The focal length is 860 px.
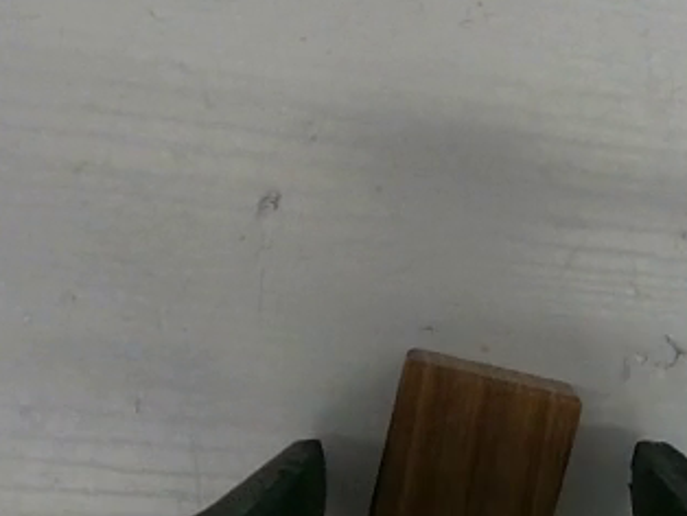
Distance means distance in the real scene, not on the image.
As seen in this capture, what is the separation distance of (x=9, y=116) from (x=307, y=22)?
0.049 metres

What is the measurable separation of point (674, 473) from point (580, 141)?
0.179ft

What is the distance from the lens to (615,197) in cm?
13.6

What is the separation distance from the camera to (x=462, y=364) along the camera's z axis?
0.137 metres

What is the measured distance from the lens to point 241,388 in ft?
0.476

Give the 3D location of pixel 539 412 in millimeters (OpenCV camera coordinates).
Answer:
(31, 24, 132)

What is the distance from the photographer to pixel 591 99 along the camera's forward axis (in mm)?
136

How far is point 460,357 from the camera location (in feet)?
0.457

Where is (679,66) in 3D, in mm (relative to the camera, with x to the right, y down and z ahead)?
(53, -31, 134)

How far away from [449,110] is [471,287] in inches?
1.12

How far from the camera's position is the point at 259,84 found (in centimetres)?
14.2

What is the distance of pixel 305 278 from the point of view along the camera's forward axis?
0.469ft

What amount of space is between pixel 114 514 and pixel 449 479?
5.7cm

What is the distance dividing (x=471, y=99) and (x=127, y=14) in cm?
5.5

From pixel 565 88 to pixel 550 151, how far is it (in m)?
0.010

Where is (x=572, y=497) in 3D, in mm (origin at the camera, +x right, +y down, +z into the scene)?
(40, 42, 144)

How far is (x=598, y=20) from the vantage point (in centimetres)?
13.5

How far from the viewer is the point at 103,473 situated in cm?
14.9
